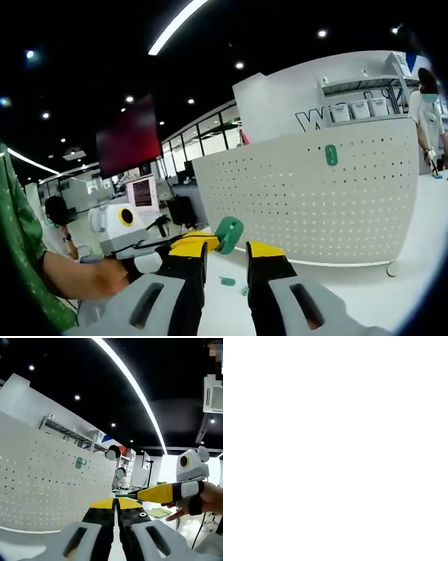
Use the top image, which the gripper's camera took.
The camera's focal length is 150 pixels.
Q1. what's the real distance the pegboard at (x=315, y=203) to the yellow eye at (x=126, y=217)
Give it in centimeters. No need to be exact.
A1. ~37 centimeters.

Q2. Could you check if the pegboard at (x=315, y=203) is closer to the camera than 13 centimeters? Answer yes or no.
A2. No.

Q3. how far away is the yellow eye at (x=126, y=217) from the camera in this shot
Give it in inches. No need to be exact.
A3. ~7 inches.

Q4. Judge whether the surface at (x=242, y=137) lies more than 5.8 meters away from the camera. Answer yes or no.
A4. No.

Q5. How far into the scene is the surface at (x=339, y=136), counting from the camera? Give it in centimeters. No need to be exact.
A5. ~23 centimeters.

